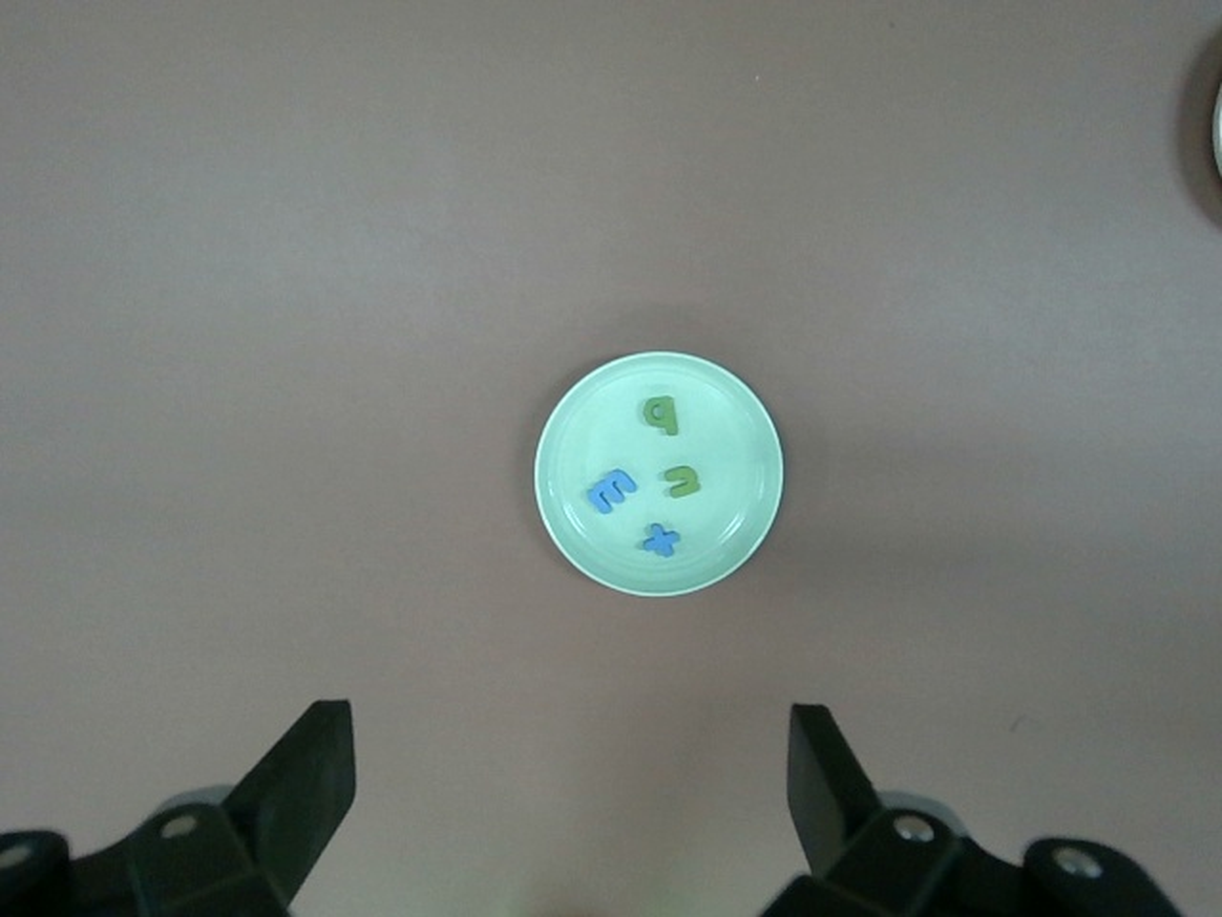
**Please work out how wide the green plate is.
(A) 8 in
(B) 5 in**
A

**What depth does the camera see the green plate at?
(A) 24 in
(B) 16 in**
A

